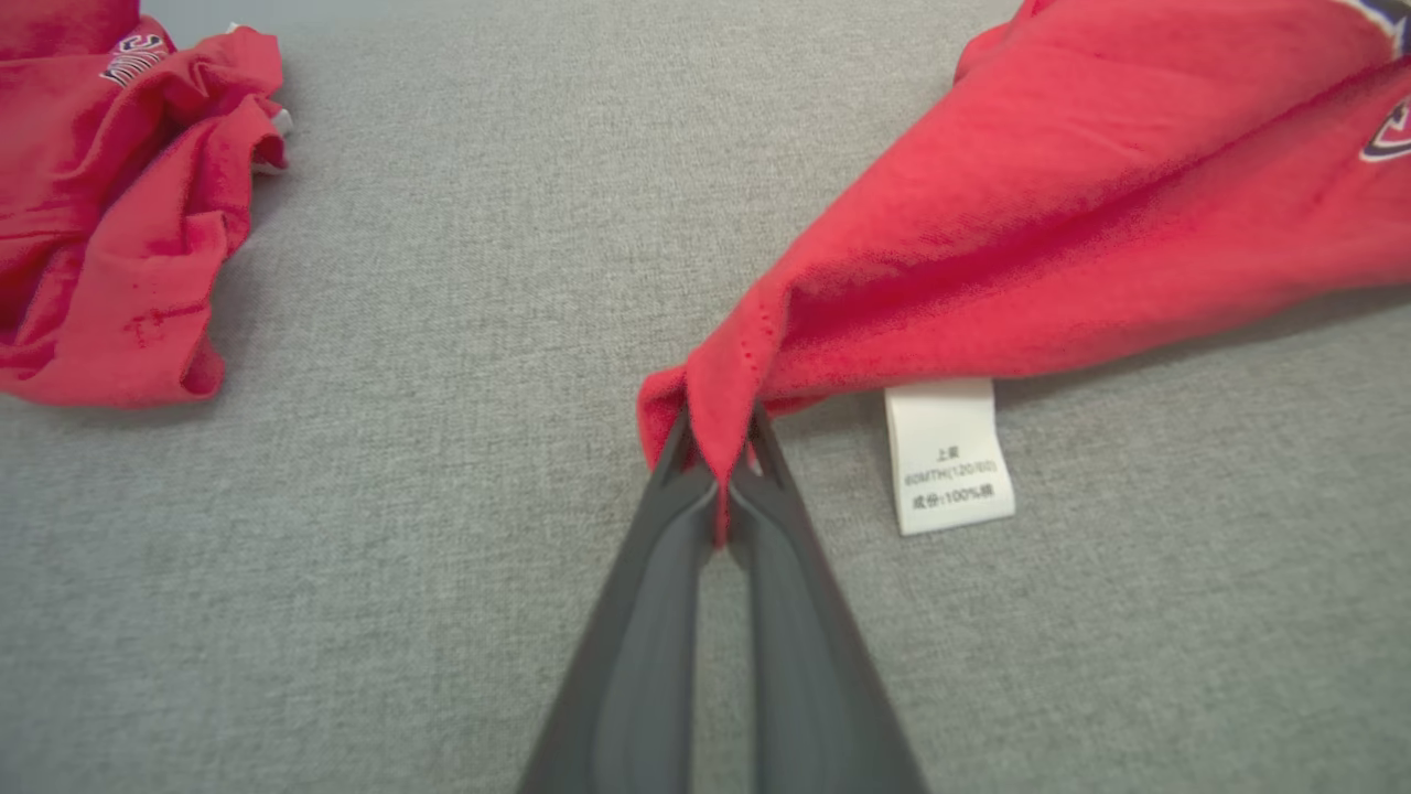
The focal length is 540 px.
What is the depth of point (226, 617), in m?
0.106
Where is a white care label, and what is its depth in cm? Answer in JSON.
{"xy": [948, 459], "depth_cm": 11.6}
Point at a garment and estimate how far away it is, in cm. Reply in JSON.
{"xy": [139, 128], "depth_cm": 15.5}
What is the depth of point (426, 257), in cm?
15.8
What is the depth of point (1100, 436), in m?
0.123
